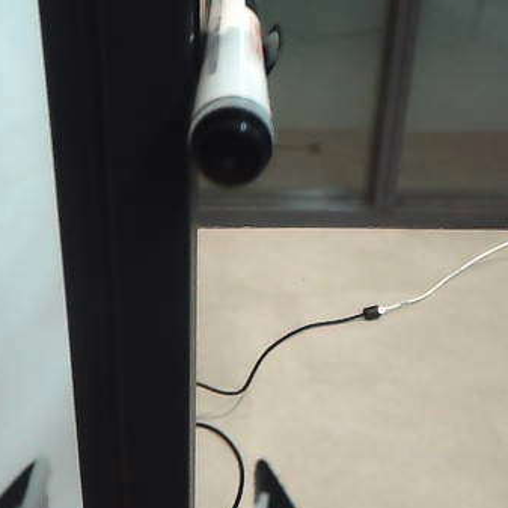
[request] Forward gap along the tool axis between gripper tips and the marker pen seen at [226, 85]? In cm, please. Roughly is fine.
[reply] It's 6 cm.
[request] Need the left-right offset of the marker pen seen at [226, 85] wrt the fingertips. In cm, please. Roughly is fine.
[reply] 1 cm to the right to line up with the marker pen seen at [226, 85].
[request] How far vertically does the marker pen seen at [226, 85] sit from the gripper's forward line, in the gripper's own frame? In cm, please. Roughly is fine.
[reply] About 3 cm up.
